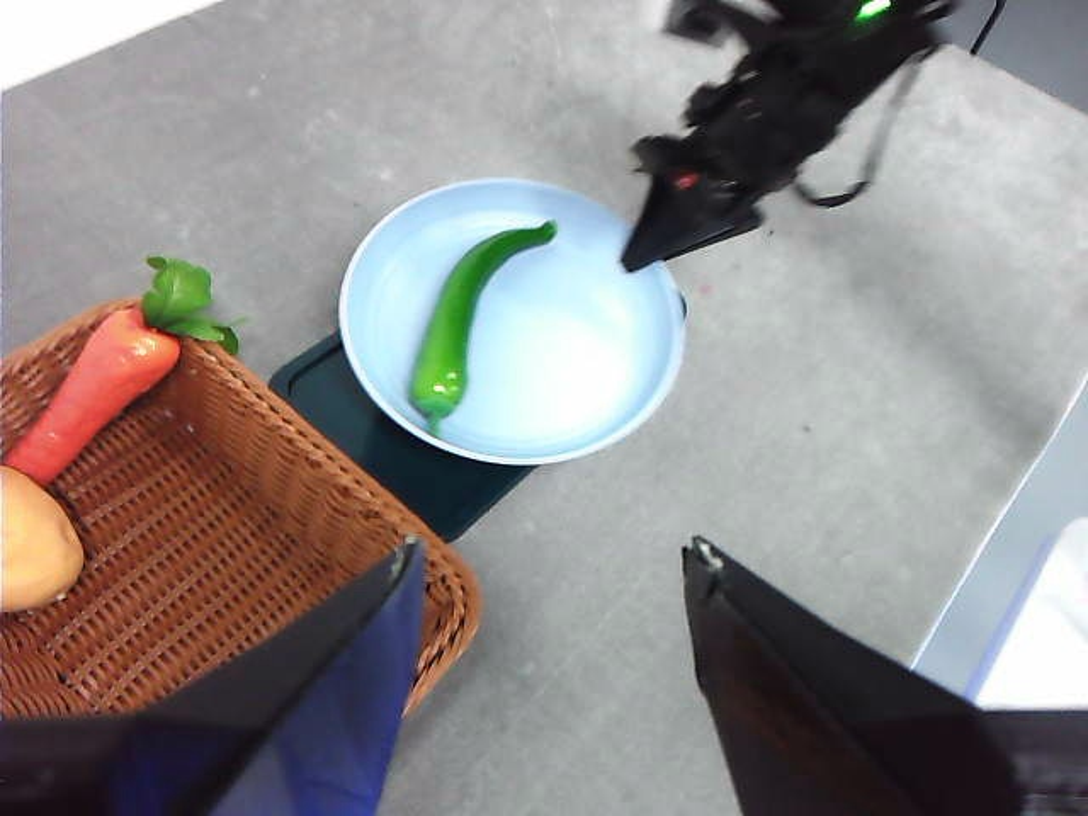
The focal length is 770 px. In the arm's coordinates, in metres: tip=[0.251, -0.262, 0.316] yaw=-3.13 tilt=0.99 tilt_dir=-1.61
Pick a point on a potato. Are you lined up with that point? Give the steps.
Potato: at (31, 541)
Spot straight below the gripper: below the image
Gap right in the image ≈ -0.233 m
Gap up in the image ≈ 0.111 m
Image right, in the arm's axes = (cos(yaw), sin(yaw)) = (cos(-3.13), sin(-3.13)) = (-1.000, -0.012)
Image up, in the arm's axes = (-sin(yaw), cos(yaw)) = (0.012, -1.000)
Move = gap right · image right + gap up · image up = -0.233 · (-1.000, -0.012) + 0.111 · (0.012, -1.000) = (0.234, -0.108) m
Goal = tip + move = (0.251, -0.262) + (0.234, -0.108) = (0.485, -0.370) m
Length of the move = √(0.234² + (-0.108)²) = 0.258 m
Lined up (within 0.02 m)? 0.258 ≥ 0.02, so no
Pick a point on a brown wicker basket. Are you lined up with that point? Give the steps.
Brown wicker basket: at (206, 563)
Spot straight below the gripper: below the image
Gap right in the image ≈ -0.169 m
Gap up in the image ≈ 0.125 m
Image right, in the arm's axes = (cos(yaw), sin(yaw)) = (cos(-3.13), sin(-3.13)) = (-1.000, -0.012)
Image up, in the arm's axes = (-sin(yaw), cos(yaw)) = (0.012, -1.000)
Move = gap right · image right + gap up · image up = -0.169 · (-1.000, -0.012) + 0.125 · (0.012, -1.000) = (0.171, -0.123) m
Goal = tip + move = (0.251, -0.262) + (0.171, -0.123) = (0.422, -0.385) m
Length of the move = √(0.171² + (-0.123)²) = 0.211 m
Lined up (within 0.02 m)? 0.211 ≥ 0.02, so no
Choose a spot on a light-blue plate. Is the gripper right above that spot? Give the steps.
Light-blue plate: at (587, 364)
Spot straight below the gripper: below the image
Gap right in the image ≈ 0.042 m
Gap up in the image ≈ 0.278 m
Image right, in the arm's axes = (cos(yaw), sin(yaw)) = (cos(-3.13), sin(-3.13)) = (-1.000, -0.012)
Image up, in the arm's axes = (-sin(yaw), cos(yaw)) = (0.012, -1.000)
Move = gap right · image right + gap up · image up = 0.042 · (-1.000, -0.012) + 0.278 · (0.012, -1.000) = (-0.039, -0.279) m
Goal = tip + move = (0.251, -0.262) + (-0.039, -0.279) = (0.212, -0.541) m
Length of the move = √((-0.039)² + (-0.279)²) = 0.282 m
Lined up (within 0.02 m)? 0.282 ≥ 0.02, so no
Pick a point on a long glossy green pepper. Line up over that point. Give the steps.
Long glossy green pepper: at (461, 322)
Spot straight below the gripper: below the image
Gap right in the image ≈ -0.042 m
Gap up in the image ≈ 0.280 m
Image right, in the arm's axes = (cos(yaw), sin(yaw)) = (cos(-3.13), sin(-3.13)) = (-1.000, -0.012)
Image up, in the arm's axes = (-sin(yaw), cos(yaw)) = (0.012, -1.000)
Move = gap right · image right + gap up · image up = -0.042 · (-1.000, -0.012) + 0.280 · (0.012, -1.000) = (0.045, -0.279) m
Goal = tip + move = (0.251, -0.262) + (0.045, -0.279) = (0.296, -0.541) m
Length of the move = √(0.045² + (-0.279)²) = 0.283 m
Lined up already (within 0.02 m)? 0.283 ≥ 0.02, so no
